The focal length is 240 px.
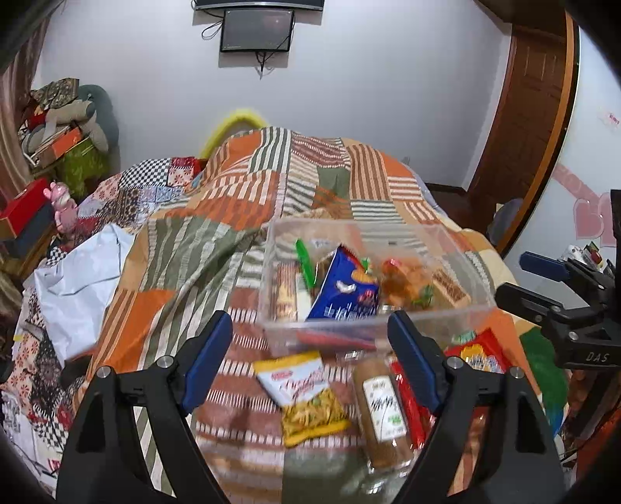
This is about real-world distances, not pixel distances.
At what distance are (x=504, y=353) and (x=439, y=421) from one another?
0.203 meters

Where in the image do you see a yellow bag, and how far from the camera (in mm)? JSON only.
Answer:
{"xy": [306, 395], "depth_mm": 177}

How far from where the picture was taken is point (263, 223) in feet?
1.240

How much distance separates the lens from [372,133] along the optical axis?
156.3cm

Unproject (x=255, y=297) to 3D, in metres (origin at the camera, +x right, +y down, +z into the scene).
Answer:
(-0.068, 0.058, 0.286)

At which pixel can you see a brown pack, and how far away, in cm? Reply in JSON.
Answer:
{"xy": [382, 406], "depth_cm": 16.1}

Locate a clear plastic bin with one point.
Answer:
[471,308]

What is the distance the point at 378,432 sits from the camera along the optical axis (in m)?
0.144

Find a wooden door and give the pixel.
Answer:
[520, 128]

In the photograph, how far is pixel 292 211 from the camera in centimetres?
52.3

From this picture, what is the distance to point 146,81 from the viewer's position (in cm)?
90.9

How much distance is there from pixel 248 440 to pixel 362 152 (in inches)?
31.77

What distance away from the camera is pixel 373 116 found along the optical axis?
1.469 meters

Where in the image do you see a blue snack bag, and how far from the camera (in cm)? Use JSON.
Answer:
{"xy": [344, 289], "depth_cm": 23.0}

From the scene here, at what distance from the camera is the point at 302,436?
0.486 ft

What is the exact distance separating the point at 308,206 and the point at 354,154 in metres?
0.302

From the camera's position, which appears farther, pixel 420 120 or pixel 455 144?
pixel 455 144

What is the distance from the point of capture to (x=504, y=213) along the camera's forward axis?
136.7 centimetres

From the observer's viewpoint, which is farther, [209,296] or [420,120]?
[420,120]

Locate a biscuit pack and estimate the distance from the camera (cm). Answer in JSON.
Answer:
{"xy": [285, 289], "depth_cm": 27.7}

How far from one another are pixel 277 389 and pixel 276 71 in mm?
1541

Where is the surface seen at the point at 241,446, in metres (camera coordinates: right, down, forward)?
(-0.060, 0.169, 0.147)

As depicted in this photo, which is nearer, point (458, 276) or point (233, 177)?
point (458, 276)
